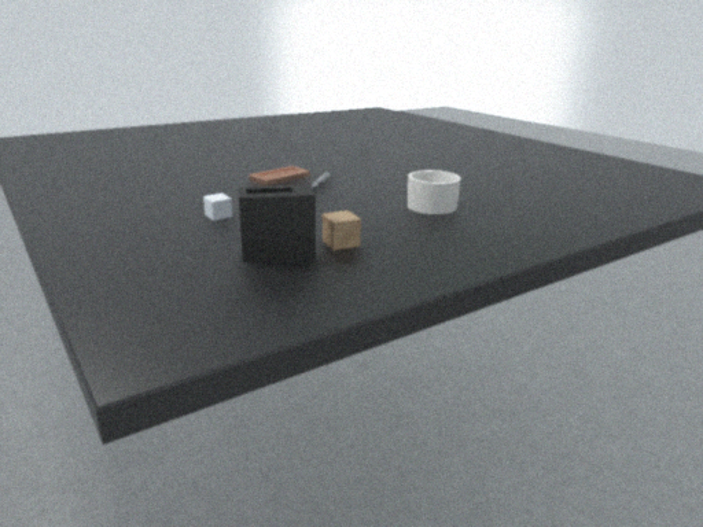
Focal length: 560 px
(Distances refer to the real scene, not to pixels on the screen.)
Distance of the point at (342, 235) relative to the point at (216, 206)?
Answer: about 17.4 cm
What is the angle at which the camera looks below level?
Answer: about 23 deg
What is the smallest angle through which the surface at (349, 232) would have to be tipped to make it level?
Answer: about 90 deg
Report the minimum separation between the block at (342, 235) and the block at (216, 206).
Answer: about 13.5 cm
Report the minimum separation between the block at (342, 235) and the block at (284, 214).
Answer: about 1.5 cm
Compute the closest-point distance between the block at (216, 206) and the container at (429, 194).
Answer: about 22.4 cm
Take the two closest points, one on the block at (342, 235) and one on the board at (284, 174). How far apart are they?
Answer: about 23.6 cm
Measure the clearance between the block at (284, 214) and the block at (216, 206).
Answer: about 9.8 cm
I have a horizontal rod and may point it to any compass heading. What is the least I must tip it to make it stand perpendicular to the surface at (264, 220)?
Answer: about 0 deg
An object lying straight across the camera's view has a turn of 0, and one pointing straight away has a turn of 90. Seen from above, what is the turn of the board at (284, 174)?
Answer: about 44 deg
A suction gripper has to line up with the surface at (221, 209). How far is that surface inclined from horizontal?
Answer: about 90 deg
